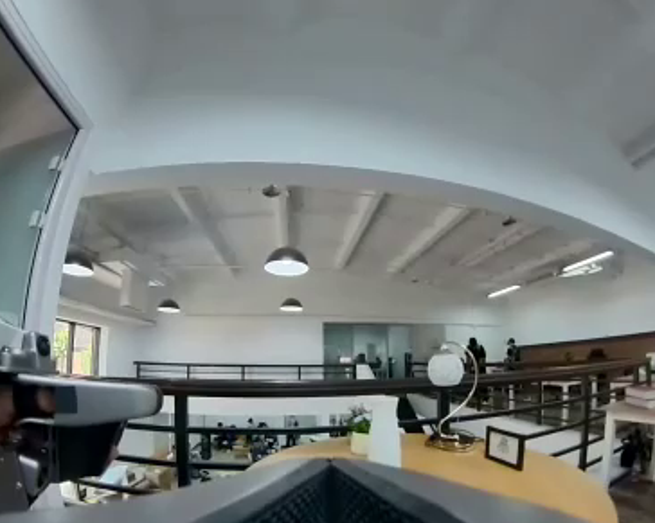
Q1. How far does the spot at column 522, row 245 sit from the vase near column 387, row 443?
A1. 5.304 metres

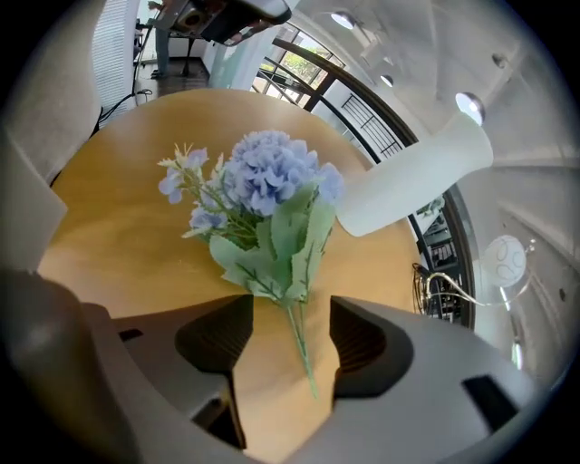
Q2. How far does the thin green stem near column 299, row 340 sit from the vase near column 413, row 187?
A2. 0.211 metres

